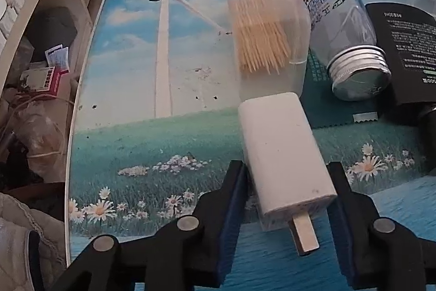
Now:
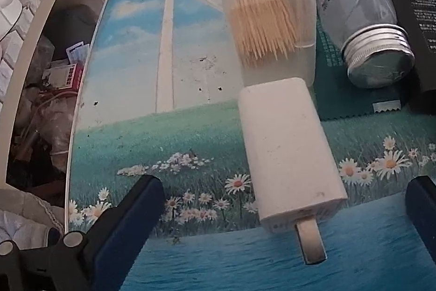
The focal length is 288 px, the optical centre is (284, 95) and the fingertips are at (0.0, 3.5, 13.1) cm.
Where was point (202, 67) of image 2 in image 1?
[197, 76]
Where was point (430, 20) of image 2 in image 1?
[405, 42]
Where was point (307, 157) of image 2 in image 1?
[303, 160]
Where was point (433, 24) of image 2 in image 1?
[408, 45]
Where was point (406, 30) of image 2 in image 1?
[385, 50]
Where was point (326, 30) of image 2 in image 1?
[312, 48]
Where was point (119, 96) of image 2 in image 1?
[117, 101]
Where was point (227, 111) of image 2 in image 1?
[222, 118]
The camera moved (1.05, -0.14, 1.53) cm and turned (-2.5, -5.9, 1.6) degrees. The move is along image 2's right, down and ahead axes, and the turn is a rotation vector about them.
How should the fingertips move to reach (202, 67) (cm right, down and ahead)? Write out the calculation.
Same point in image 1: (197, 76)
Lens distortion: small
With the camera's turn undone = (197, 76) rotated by (2.5, 5.9, -1.6) degrees = (228, 66)
Disparity in x = 228 - 202 = 26 px
Pixels from centre = 228 - 284 = -56 px
Depth = (focal length * move right - pixels from centre * move ahead) / disparity = (288 * 1.05 - (-56) * 1.53) / 26 = (302.4 - (-85.68)) / 26 = 388.08 / 26 = 14.9 cm
Right of the camera: about -4.4 cm
Down from the camera: about -1.5 cm
Offset = (right, down, depth) - fingertips = (-4.4, -1.5, 14.9) - (0.0, 3.5, 13.1) = (-4.4, -5.0, 1.8) cm
Between the fingers? no
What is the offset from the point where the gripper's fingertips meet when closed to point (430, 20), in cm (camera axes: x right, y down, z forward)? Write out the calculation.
Same point in image 1: (405, 42)
Lens distortion: too large to triangulate
Depth by eye: about 14.1 cm
Right of the camera: about 8.1 cm
Down from the camera: about -4.1 cm
Offset = (right, down, depth) - fingertips = (8.1, -4.1, 14.1) - (0.0, 3.5, 13.1) = (8.1, -7.6, 1.0) cm
Between the fingers? no
